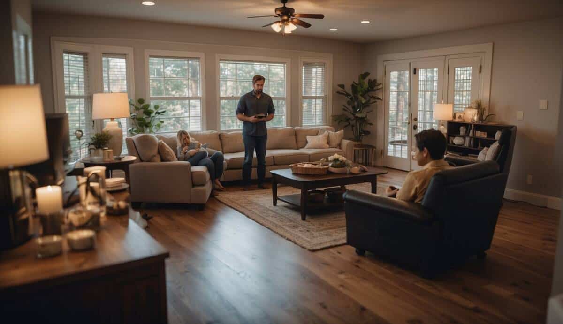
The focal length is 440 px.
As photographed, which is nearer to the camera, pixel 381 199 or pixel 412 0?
pixel 381 199

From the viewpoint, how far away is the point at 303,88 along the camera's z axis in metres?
8.08

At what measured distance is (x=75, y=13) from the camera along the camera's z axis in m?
5.70

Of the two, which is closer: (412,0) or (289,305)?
(289,305)

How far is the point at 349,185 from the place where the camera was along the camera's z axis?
6652mm

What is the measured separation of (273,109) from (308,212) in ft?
6.41

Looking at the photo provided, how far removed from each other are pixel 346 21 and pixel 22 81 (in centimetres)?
457

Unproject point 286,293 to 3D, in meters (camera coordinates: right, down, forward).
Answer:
(0.03, 0.89, 2.98)

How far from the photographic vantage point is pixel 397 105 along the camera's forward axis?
813 cm

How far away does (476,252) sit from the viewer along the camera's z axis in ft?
11.6

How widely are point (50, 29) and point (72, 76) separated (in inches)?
24.7

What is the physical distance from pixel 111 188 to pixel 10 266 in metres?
1.56

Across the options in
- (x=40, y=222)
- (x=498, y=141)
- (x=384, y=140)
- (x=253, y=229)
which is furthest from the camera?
(x=384, y=140)

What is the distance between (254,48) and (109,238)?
5763 mm

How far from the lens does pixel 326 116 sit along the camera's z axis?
8.41m

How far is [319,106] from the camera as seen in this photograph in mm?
8359

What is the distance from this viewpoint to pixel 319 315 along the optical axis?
8.74 feet

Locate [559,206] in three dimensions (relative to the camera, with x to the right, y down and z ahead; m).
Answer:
(3.53, 0.56, 5.55)

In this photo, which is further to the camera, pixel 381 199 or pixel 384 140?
pixel 384 140

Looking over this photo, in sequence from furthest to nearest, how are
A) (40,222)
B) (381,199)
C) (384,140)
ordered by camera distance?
(384,140), (381,199), (40,222)

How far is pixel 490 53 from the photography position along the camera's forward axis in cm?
634

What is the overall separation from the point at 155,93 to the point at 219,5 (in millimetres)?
1996

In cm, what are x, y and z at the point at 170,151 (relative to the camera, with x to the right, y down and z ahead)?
(-136, -13, 539)
